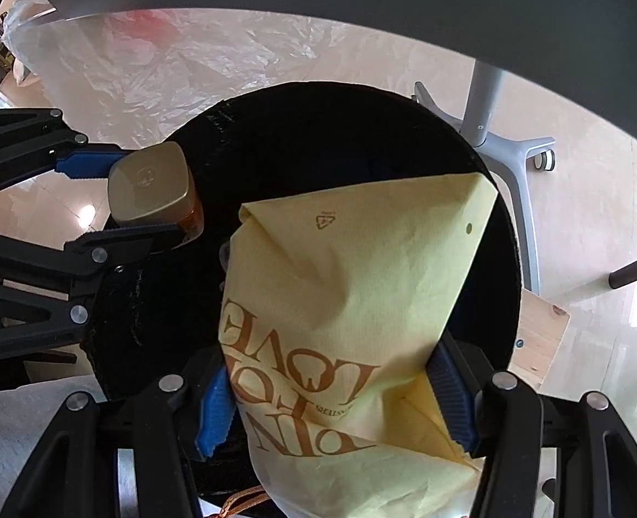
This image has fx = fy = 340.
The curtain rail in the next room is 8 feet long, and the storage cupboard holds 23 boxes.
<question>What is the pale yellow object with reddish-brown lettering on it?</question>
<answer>A paper bag</answer>
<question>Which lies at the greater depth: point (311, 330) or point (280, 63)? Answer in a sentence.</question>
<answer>Point (280, 63) is the more distant one.</answer>
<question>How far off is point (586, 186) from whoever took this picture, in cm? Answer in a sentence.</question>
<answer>Its depth is about 75.5 cm.</answer>
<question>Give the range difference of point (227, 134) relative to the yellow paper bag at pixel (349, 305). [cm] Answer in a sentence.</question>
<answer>It's 11.1 cm deeper.</answer>
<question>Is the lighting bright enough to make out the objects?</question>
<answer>Yes, the scene is well lit, though the inside of the black container is very dark.</answer>
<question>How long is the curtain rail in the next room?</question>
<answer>The curtain rail is 8 feet long.</answer>
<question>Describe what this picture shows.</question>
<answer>Black grippers with blue pads hold a printed yellow paper bag and a small bottle with a tan cap over a round black container, with a shiny tiled floor and a grey chair base behind.</answer>
